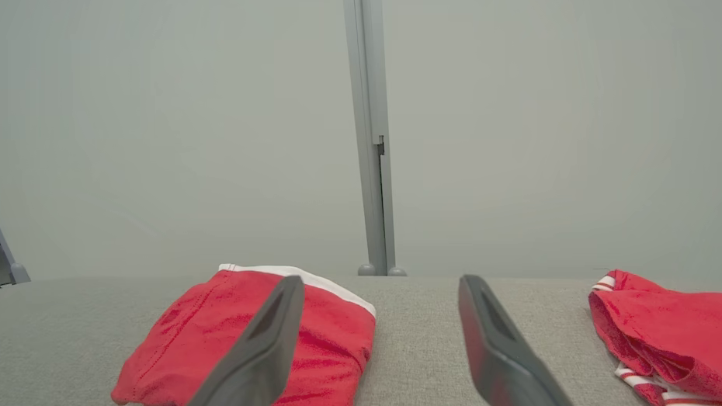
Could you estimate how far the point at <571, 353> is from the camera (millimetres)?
290 mm
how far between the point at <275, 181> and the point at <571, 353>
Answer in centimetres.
64.1 cm
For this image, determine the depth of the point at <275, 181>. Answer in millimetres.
803 mm
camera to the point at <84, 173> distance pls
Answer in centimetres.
89.0 cm
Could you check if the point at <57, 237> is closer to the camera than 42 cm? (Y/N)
N
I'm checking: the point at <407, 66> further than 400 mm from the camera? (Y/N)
Y
